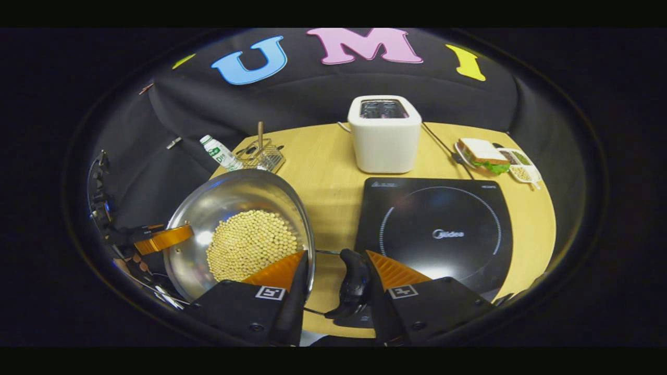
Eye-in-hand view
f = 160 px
The pot at x=229, y=203 lies at roughly 217 mm from the camera.
Between the plate at x=459, y=151 and the white toaster at x=384, y=135, the object deeper in the scene is the plate.
Comparing the wooden table at x=333, y=172 with pixel x=244, y=179, the object at greater depth is the wooden table at x=333, y=172.
Comparing the black induction cooktop at x=437, y=229 with pixel x=399, y=266, the object at greater depth is the black induction cooktop at x=437, y=229.
